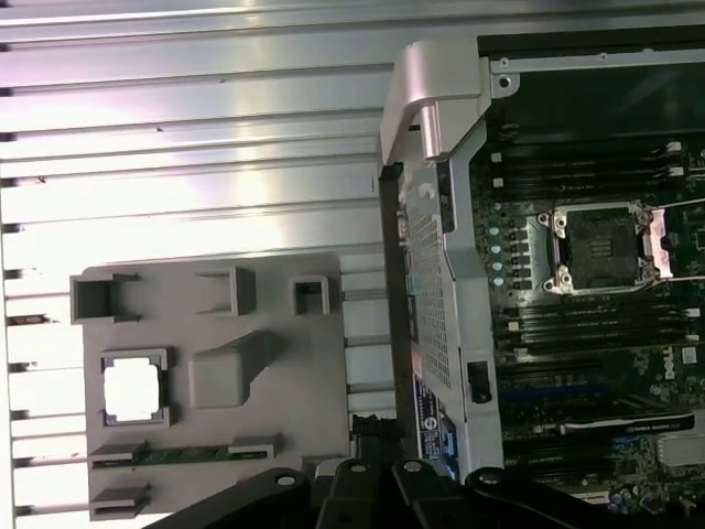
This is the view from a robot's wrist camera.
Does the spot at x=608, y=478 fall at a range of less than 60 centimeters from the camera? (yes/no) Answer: Yes.
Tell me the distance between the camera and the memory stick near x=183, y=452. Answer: About 35 centimeters.
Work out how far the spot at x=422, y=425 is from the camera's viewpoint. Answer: About 35 centimeters.
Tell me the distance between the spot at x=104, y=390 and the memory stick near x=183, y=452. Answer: About 8 centimeters.
